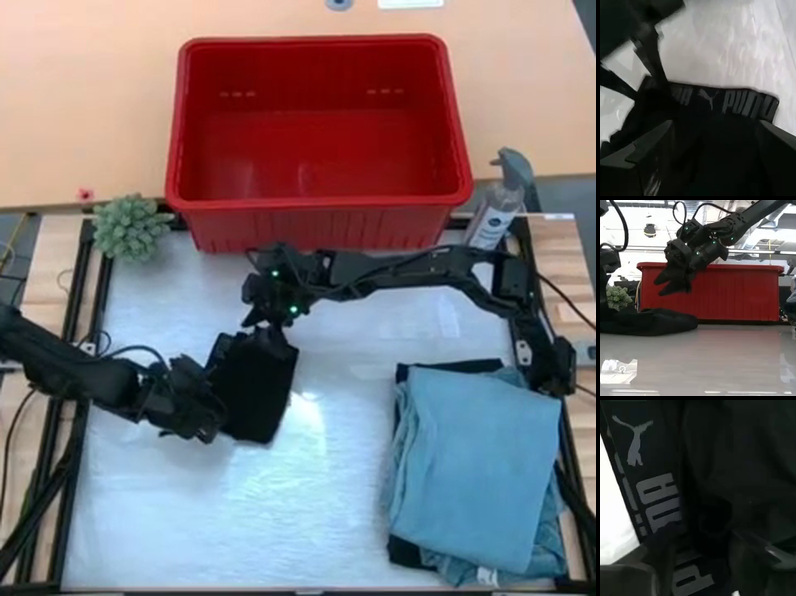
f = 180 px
Query: Aligning with the lettered waistband seen at 646,493. Lateral correction? Vertical correction?
Result: 38 mm left, 15 mm up
Query: How far back from the lens is the lettered waistband seen at 646,493?
Result: 130 mm
